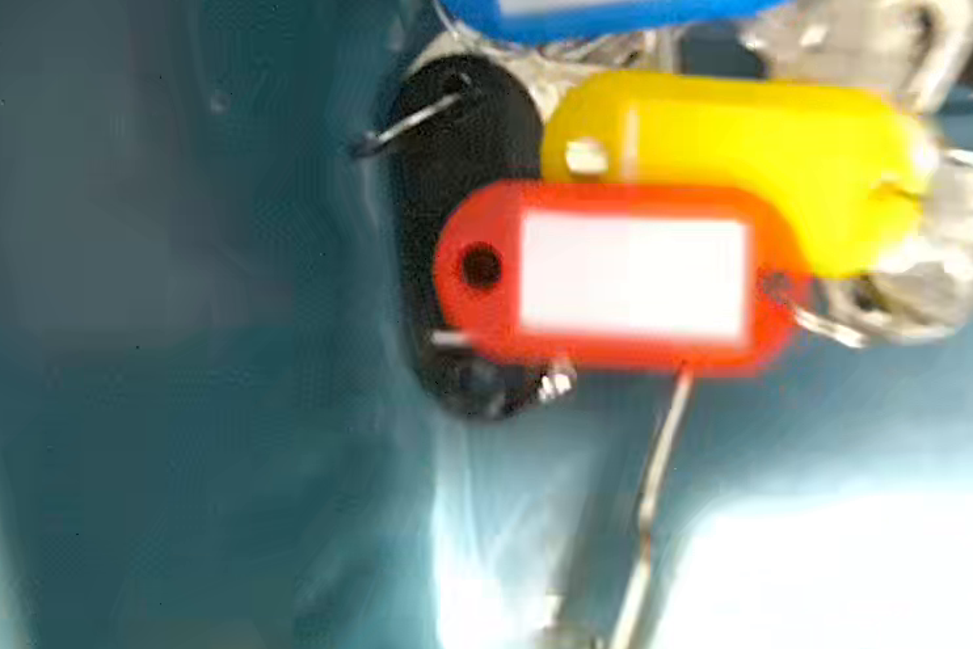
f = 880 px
In the real world, the longest dimension of the red tag at <582, 272> is about 43mm.
The red tag at <582, 272> and the small yellow-tagged key at <818, 146> are 29mm apart.
From the viewpoint of this photo, the small yellow-tagged key at <818, 146> is 96mm away.
